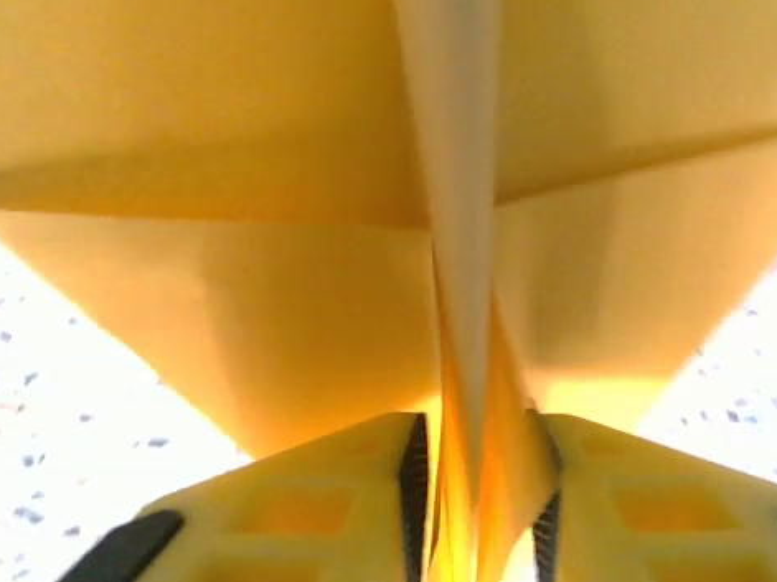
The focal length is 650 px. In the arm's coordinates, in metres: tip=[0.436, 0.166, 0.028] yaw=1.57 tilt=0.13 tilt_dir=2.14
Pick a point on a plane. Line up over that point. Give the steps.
Plane: at (682, 17)
Where the gripper would land: (478, 444)
Offset right in the image ≈ 0.030 m
Offset up in the image ≈ 0.058 m
Image right, in the arm's axes = (cos(yaw), sin(yaw)) = (cos(1.57), sin(1.57)) = (0.001, 1.000)
Image up, in the arm's axes = (-sin(yaw), cos(yaw)) = (-1.000, 0.001)
Move = offset right · image right + offset up · image up = 0.030 · (0.001, 1.000) + 0.058 · (-1.000, 0.001) = (-0.058, 0.030) m
Goal = tip + move = (0.436, 0.166) + (-0.058, 0.030) = (0.378, 0.196) m
Length of the move = √((-0.058)² + 0.030²) = 0.065 m
Lined up before moving (within 0.02 m)? 0.065 ≥ 0.02, so no
